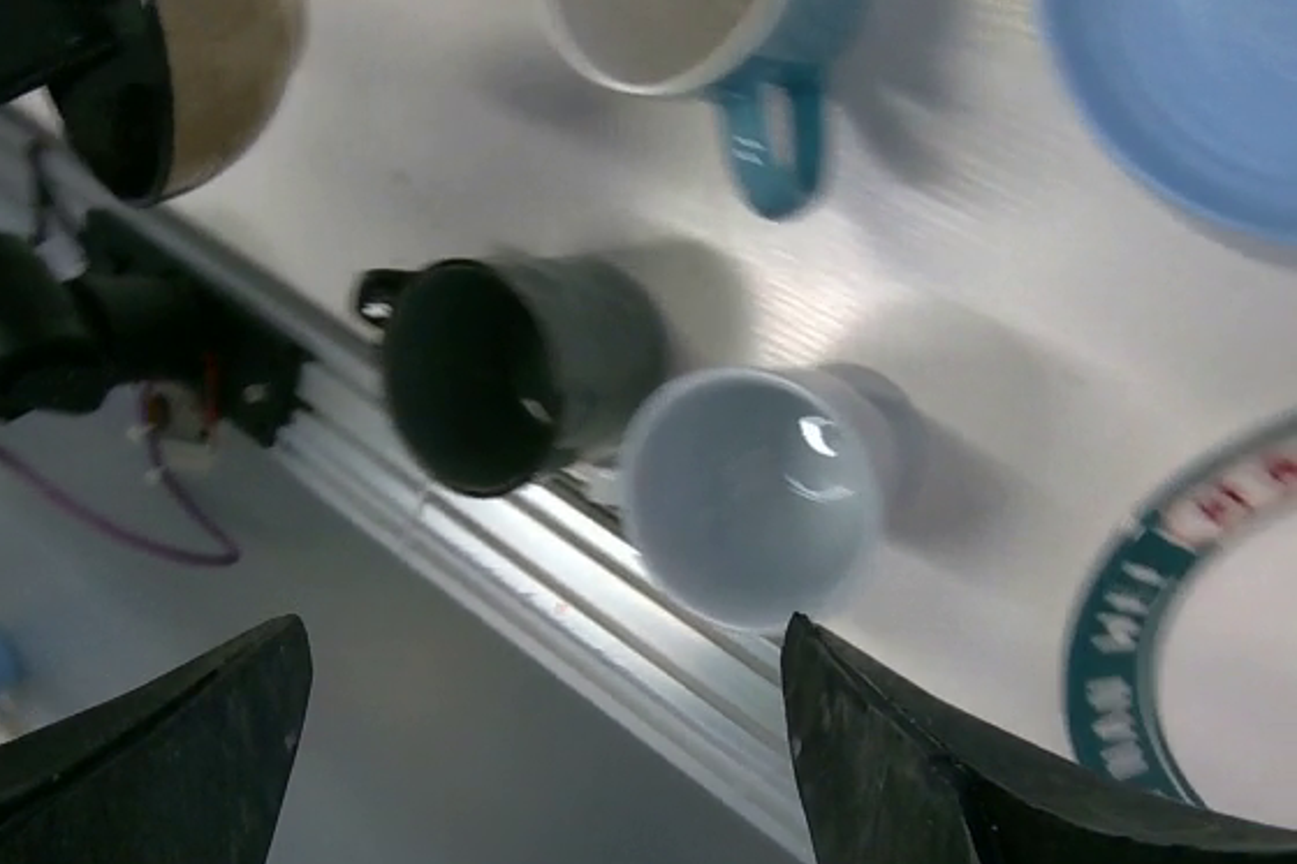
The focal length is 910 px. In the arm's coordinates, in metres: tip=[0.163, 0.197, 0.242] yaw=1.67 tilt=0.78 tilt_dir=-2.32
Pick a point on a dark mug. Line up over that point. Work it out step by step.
Dark mug: at (499, 367)
Spot straight below the gripper: (878, 426)
Error right in the picture ≈ -0.170 m
Error up in the picture ≈ 0.004 m
Picture right, in the arm's axes = (cos(yaw), sin(yaw)) = (cos(1.67), sin(1.67)) = (-0.099, 0.995)
Picture up, in the arm's axes = (-sin(yaw), cos(yaw)) = (-0.995, -0.099)
Move = error right × picture right + error up × picture up = -0.170 × (-0.099, 0.995) + 0.004 × (-0.995, -0.099) = (0.013, -0.170) m
Goal = tip + move = (0.163, 0.197) + (0.013, -0.170) = (0.176, 0.027) m
Distance to move = √(0.013² + (-0.170)²) = 0.170 m
Lined up before the move (within 0.02 m)? 0.170 ≥ 0.02, so no
